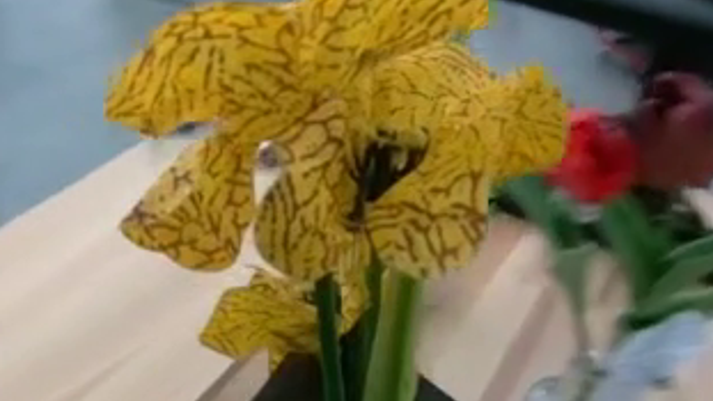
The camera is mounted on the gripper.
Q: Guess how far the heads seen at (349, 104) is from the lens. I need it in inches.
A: 3 inches
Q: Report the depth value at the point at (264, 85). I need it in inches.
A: 3 inches
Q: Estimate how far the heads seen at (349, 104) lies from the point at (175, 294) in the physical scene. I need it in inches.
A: 15 inches
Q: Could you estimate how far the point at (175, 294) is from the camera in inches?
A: 18 inches
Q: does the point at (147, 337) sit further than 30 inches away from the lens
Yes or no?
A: No
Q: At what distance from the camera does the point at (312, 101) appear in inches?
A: 3 inches
